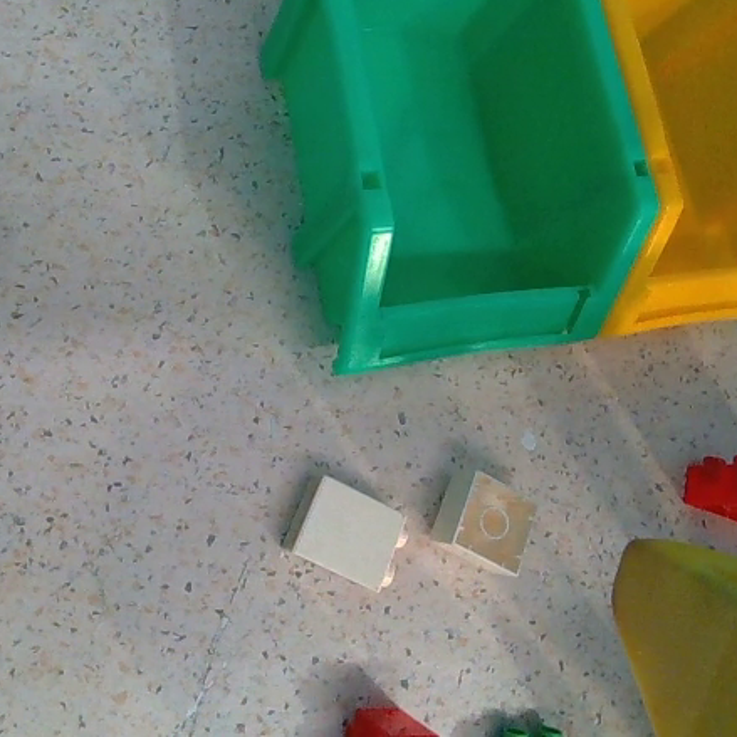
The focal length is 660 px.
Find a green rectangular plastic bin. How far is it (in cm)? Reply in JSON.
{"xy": [482, 207], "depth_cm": 31.5}
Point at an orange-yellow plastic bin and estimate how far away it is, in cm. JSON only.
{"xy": [709, 7], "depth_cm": 32.8}
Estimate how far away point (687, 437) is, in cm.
32.0
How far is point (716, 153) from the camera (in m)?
0.335
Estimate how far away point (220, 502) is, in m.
0.254
